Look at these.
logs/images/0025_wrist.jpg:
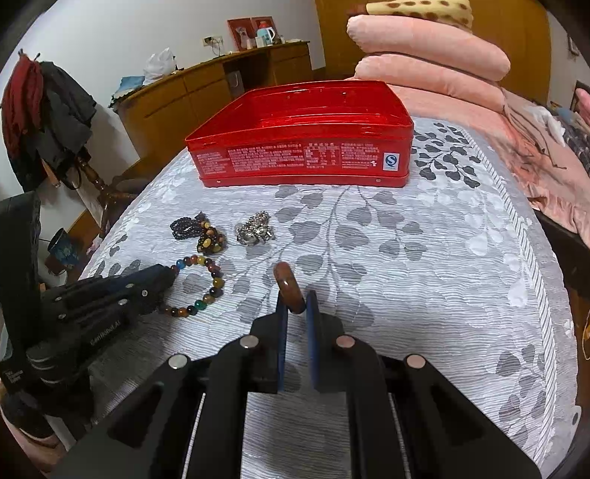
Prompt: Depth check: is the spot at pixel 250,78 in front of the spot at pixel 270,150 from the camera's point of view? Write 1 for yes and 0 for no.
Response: 0

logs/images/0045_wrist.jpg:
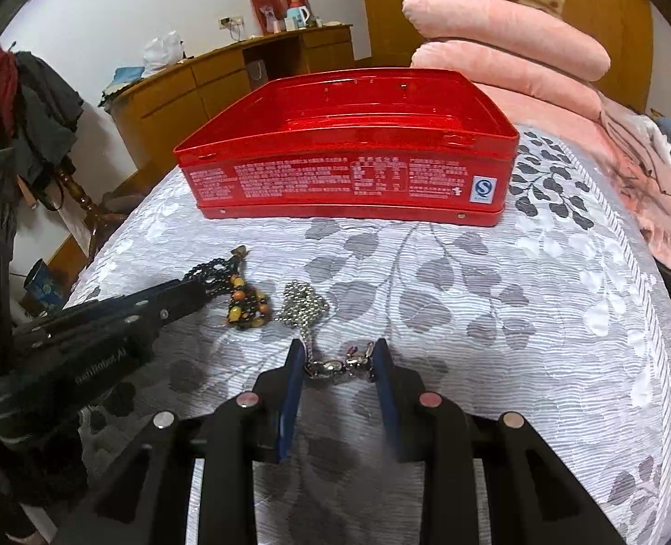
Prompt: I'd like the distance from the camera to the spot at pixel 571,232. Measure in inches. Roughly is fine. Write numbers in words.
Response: Six inches.

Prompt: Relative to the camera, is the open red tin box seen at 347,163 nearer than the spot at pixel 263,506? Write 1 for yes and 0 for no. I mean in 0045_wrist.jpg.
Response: 0

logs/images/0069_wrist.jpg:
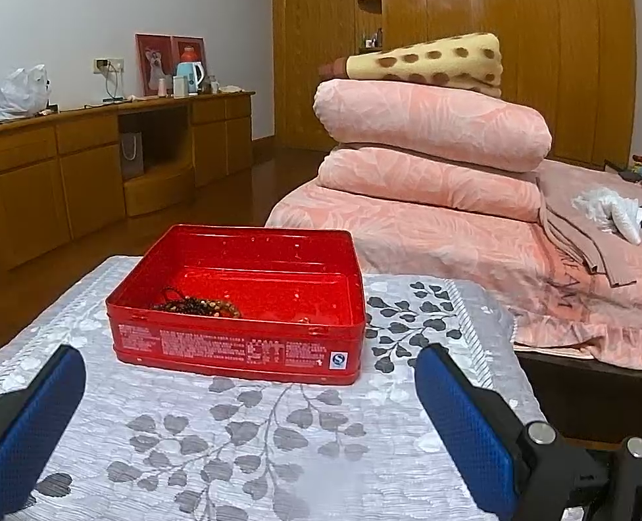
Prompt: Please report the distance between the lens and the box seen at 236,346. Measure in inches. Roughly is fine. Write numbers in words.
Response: Fourteen inches.

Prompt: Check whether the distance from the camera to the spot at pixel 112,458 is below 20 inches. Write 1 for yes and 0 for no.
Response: 1

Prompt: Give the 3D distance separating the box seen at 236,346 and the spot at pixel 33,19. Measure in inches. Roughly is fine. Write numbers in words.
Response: Eighty-six inches.

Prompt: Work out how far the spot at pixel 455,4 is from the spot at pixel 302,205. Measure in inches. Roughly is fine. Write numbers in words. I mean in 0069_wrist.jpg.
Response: One hundred ten inches.

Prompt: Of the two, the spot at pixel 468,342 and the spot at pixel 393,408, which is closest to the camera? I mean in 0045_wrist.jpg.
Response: The spot at pixel 393,408.

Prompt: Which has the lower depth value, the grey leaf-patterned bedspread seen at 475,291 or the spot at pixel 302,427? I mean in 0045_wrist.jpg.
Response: The spot at pixel 302,427.

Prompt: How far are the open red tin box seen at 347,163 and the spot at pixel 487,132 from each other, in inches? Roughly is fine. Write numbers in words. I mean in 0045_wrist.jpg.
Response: Five inches.

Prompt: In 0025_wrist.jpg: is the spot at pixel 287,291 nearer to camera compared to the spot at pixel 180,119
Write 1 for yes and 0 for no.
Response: 1

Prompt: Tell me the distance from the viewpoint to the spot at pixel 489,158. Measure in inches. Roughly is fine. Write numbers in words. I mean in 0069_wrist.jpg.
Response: Thirty-seven inches.

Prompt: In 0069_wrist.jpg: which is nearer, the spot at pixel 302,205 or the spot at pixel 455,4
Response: The spot at pixel 302,205.

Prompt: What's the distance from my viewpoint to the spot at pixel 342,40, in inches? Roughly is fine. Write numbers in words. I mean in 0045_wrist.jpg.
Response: Seventy-five inches.

